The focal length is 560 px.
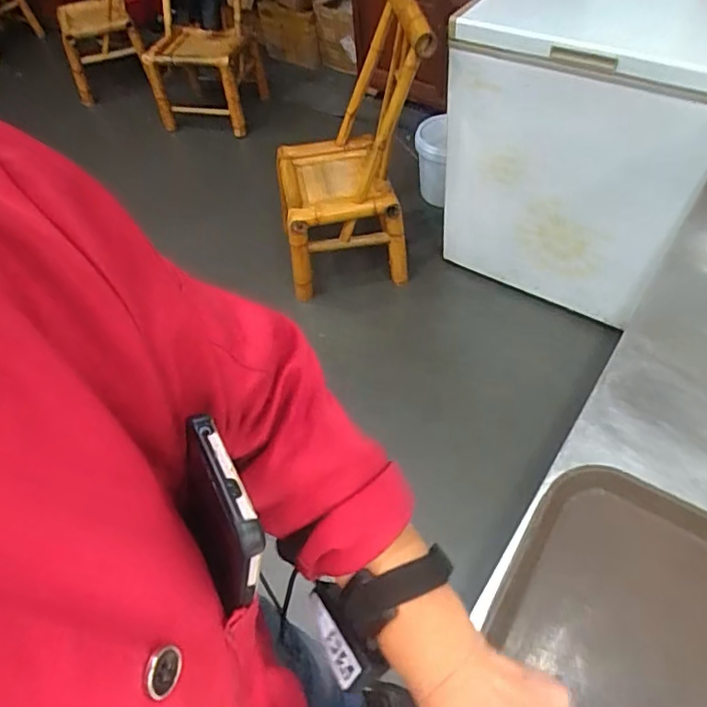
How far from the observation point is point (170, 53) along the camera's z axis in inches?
94.69

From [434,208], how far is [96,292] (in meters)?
2.104

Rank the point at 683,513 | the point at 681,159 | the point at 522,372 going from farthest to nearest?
the point at 522,372, the point at 681,159, the point at 683,513

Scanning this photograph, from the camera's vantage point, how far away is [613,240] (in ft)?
5.252

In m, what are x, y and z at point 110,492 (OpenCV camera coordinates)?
(-0.094, 0.053, 0.224)

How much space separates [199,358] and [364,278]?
1.675 m

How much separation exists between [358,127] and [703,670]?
2.418m

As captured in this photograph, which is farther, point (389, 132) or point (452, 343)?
point (452, 343)

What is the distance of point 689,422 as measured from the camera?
2.262ft

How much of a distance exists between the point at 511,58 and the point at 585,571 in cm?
121.7

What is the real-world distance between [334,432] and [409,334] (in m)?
1.540

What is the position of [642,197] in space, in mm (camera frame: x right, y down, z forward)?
(771, -418, 1459)

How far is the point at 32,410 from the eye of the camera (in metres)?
0.202

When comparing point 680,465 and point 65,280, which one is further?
point 680,465

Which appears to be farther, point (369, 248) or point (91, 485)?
point (369, 248)

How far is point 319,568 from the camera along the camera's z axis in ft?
1.199

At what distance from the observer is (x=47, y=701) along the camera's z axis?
0.559ft

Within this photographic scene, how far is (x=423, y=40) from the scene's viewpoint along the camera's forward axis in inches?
50.95

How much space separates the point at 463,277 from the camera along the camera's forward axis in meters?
1.946

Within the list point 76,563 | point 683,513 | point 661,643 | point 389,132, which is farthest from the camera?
point 389,132

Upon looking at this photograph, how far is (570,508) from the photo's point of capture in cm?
62.7

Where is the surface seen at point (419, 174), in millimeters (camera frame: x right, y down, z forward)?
(259, -703, 2172)

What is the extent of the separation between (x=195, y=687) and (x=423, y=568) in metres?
0.202
